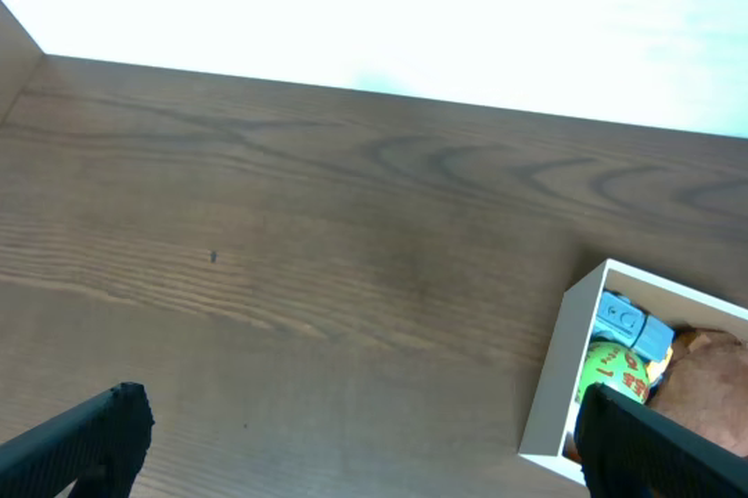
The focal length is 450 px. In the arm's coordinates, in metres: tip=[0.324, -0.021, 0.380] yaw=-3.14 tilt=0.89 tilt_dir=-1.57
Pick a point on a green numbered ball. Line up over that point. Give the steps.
Green numbered ball: pixel (615, 368)
Spot straight below the gripper: (354, 447)
Offset right in the picture ≈ 0.226 m
Offset up in the picture ≈ 0.061 m
Picture right, in the arm's axes = (cos(yaw), sin(yaw)) = (cos(-3.14), sin(-3.14)) = (-1.000, -0.002)
Picture up, in the arm's axes = (-sin(yaw), cos(yaw)) = (0.002, -1.000)
Move = offset right × picture right + offset up × picture up = 0.226 × (-1.000, -0.002) + 0.061 × (0.002, -1.000) = (-0.226, -0.061) m
Target = tip + move = (0.324, -0.021) + (-0.226, -0.061) = (0.098, -0.082) m
Length of the move = √((-0.226)² + (-0.061)²) = 0.234 m
Lined up before the move (within 0.02 m)? 0.234 ≥ 0.02, so no
